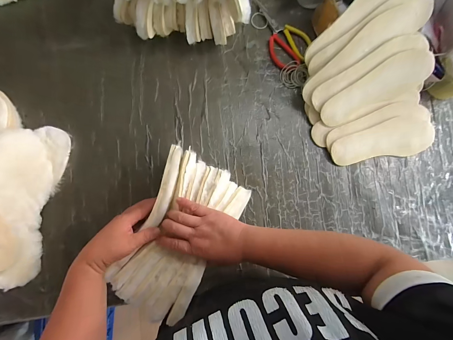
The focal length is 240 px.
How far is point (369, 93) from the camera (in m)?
0.516
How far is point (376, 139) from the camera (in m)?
0.551
